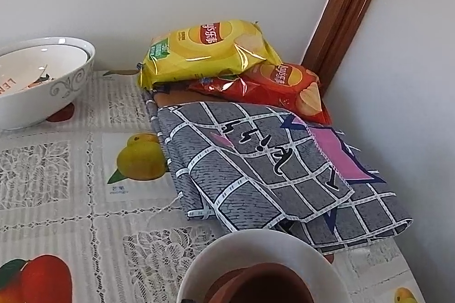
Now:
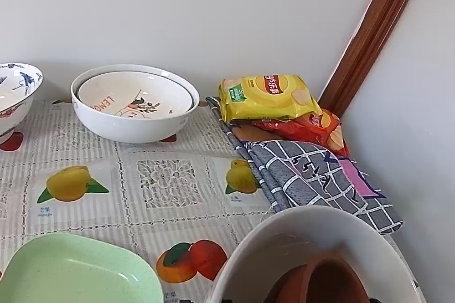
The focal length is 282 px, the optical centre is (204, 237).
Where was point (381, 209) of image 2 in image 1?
[376, 199]
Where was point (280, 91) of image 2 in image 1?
[218, 40]
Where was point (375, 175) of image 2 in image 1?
[374, 150]
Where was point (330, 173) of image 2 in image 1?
[291, 146]
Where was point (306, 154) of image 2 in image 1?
[250, 118]
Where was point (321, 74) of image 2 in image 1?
[298, 29]
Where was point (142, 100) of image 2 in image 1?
[46, 77]
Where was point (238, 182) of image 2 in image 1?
[131, 166]
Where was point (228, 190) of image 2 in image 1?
[114, 178]
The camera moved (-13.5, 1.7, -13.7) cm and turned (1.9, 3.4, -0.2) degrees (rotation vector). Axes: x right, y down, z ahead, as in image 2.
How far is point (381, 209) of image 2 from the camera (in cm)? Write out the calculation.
In image 1: (376, 199)
Lens distortion: too large to triangulate
Estimated depth ≈ 42.9 cm
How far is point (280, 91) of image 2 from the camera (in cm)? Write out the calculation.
In image 1: (218, 40)
Lens distortion: too large to triangulate
Estimated depth ≈ 44.5 cm
